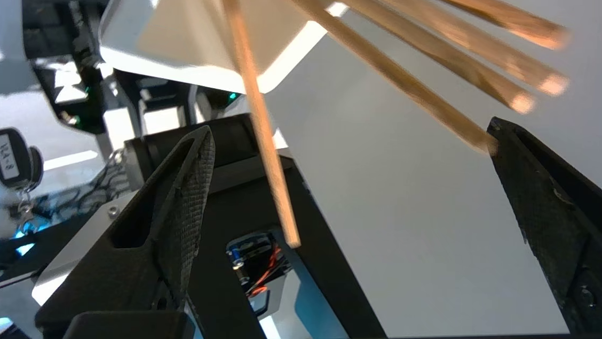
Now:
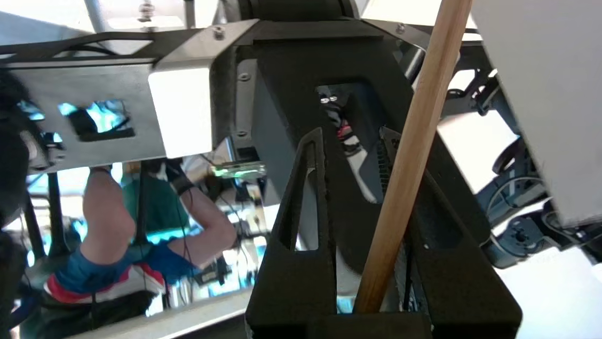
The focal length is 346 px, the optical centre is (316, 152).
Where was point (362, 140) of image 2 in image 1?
[294, 268]
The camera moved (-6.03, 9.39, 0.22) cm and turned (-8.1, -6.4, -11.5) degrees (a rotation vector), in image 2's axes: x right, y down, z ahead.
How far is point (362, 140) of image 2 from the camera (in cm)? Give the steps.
Same point in image 1: (294, 268)
Lens distortion: small
Without the rotation = (294, 268) rotated by (8.1, 6.4, 11.5) degrees = (316, 213)
Shift in y = 213 - 140 = 73 px
Pixels from centre = 213 - 152 = 61 px
Depth = (focal length · move down - pixels from centre · move ahead) / shift = (346 · 9.39 - 61 · 0.22) / 73 = (3248.94 - 13.42) / 73 = 3235.52 / 73 = 44.3 cm
